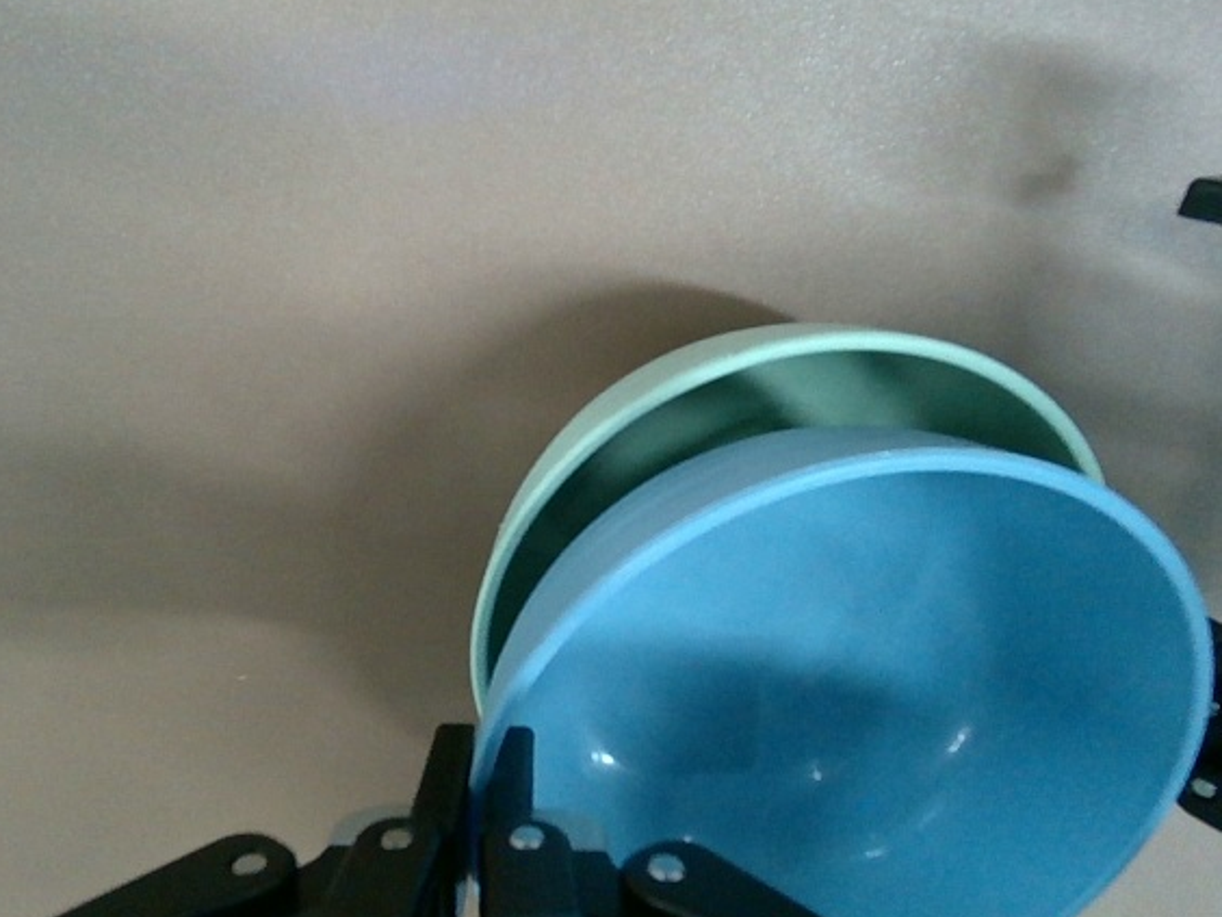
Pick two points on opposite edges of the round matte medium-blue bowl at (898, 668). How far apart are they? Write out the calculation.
Physical size ≈ 12.0 cm
Edge pixels: (563, 553), (1176, 795)
Apparent size = sqrt((1176 - 563)^2 + (795 - 553)^2) = 659 px
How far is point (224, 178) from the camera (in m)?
0.17
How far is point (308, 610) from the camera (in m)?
0.22
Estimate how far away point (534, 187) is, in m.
0.18
